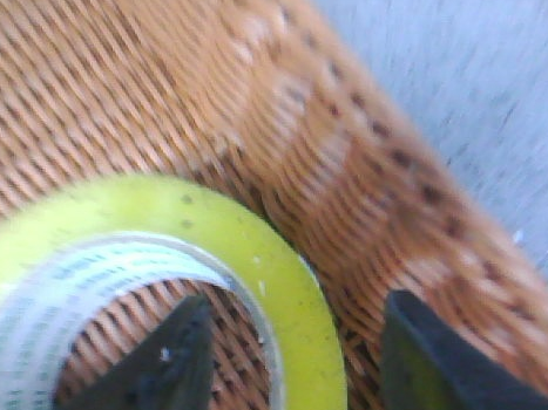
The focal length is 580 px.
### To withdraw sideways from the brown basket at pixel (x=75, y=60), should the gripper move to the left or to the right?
right

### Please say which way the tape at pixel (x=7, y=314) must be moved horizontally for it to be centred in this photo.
right

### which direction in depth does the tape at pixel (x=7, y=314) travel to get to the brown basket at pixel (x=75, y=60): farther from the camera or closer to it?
farther

